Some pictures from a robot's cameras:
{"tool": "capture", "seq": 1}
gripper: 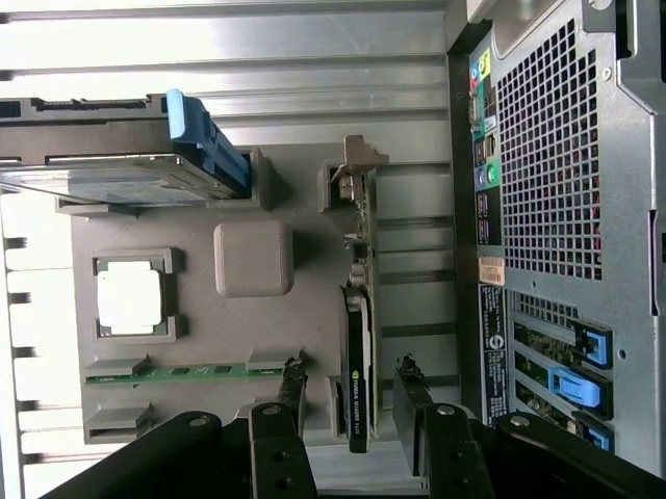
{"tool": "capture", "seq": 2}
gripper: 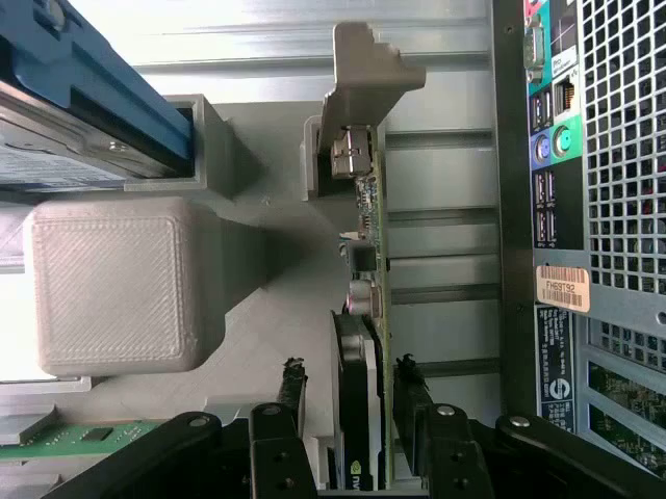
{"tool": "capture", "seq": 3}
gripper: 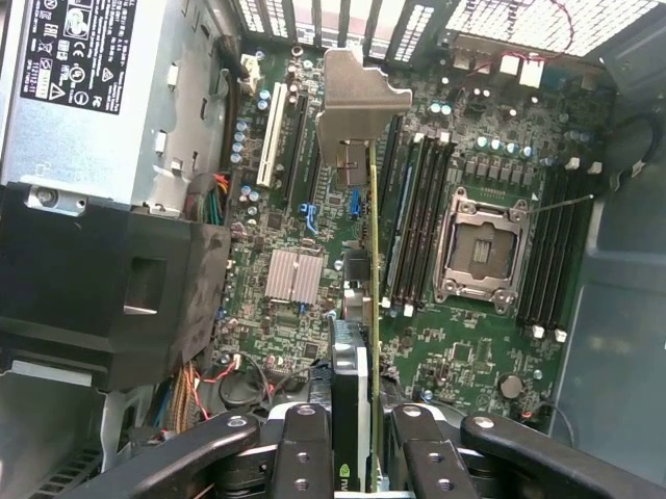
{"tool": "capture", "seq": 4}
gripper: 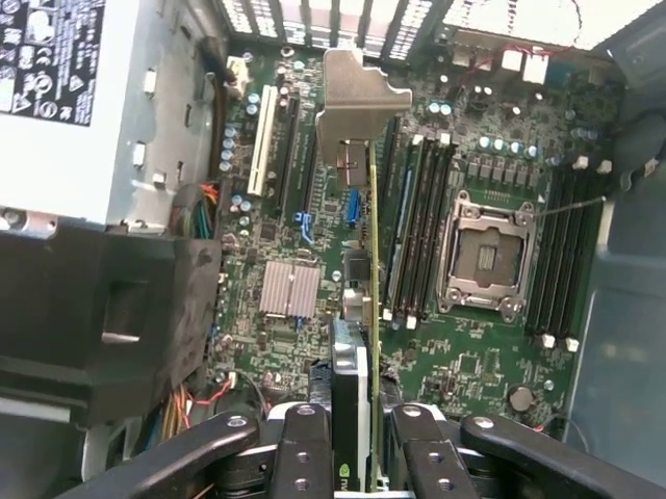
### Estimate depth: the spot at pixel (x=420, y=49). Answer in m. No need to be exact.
0.30 m

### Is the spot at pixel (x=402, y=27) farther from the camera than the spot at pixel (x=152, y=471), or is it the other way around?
The spot at pixel (x=402, y=27)

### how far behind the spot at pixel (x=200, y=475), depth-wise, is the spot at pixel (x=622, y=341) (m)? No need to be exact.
0.21 m

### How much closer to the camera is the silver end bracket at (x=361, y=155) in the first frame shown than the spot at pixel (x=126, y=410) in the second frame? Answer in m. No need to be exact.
0.03 m

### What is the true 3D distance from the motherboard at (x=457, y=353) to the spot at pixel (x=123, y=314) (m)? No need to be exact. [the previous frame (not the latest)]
0.27 m

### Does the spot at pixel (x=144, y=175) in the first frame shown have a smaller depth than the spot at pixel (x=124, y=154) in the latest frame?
Yes

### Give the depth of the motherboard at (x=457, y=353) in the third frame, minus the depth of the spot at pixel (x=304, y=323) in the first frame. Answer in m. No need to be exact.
0.07 m

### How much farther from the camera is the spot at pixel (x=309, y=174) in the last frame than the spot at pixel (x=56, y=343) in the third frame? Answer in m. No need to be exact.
0.12 m

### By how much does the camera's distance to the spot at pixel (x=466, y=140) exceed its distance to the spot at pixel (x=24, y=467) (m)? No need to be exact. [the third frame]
0.08 m

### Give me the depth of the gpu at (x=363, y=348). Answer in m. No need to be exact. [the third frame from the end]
0.13 m

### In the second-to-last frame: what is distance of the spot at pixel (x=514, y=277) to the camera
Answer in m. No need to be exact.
0.36 m

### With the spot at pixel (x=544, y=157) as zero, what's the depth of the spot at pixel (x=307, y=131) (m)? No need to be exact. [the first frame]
0.10 m

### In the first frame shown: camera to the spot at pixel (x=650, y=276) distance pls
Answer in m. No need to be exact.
0.14 m

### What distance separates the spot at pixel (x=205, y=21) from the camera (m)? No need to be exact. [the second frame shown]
0.21 m

